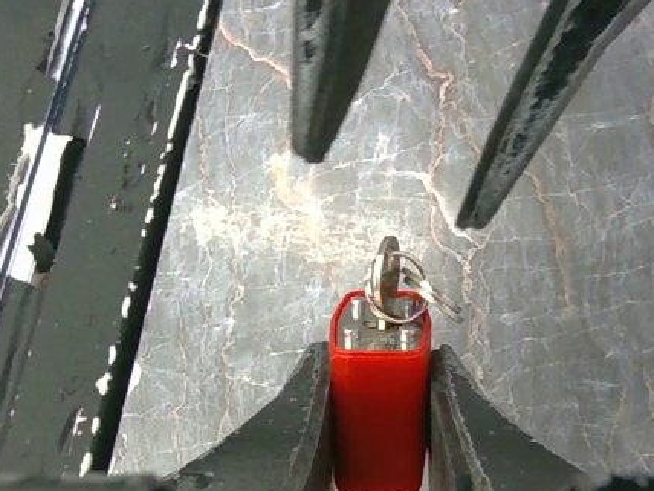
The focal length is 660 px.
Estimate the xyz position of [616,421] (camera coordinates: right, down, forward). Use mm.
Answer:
(110, 67, 238)

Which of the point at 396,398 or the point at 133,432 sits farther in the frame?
the point at 133,432

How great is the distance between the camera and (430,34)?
299 millimetres

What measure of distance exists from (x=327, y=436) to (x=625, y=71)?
0.248 metres

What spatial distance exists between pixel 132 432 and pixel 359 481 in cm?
22.1

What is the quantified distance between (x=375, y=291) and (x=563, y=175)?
17.4 centimetres

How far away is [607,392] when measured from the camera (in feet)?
0.793

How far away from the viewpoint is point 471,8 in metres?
0.300

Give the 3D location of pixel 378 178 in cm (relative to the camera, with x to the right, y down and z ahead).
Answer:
(2.3, -2.8, 28.5)

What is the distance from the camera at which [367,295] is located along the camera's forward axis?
0.125m

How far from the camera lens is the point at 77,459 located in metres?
0.274

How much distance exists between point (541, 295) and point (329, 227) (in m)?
0.092

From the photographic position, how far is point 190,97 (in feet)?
1.030

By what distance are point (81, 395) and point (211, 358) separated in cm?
5.7

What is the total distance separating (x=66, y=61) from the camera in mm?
327

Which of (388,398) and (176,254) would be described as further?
(176,254)

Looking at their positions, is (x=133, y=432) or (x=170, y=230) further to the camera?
(x=170, y=230)

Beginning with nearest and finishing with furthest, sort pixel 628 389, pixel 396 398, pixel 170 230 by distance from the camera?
pixel 396 398 < pixel 628 389 < pixel 170 230

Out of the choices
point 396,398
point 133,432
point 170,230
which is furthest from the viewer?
point 170,230

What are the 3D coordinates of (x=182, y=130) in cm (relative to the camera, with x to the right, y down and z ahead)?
(-6.4, -5.1, 31.0)

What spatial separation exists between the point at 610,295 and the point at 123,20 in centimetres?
25.6

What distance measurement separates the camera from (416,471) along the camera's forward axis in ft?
0.250

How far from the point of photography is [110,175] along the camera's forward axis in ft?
1.014
